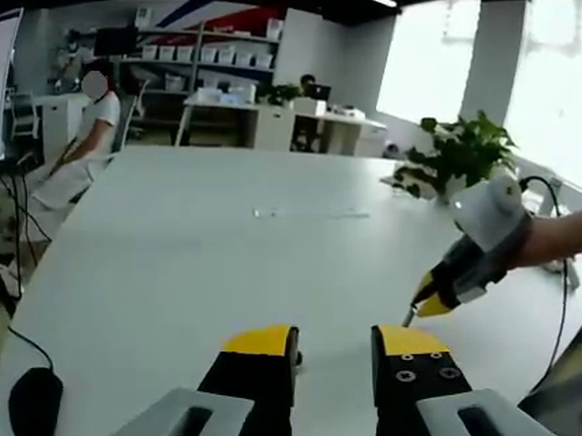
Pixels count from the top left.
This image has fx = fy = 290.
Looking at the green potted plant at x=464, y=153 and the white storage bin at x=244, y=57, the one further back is the white storage bin.
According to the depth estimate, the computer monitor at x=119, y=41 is 102.3in from the camera.
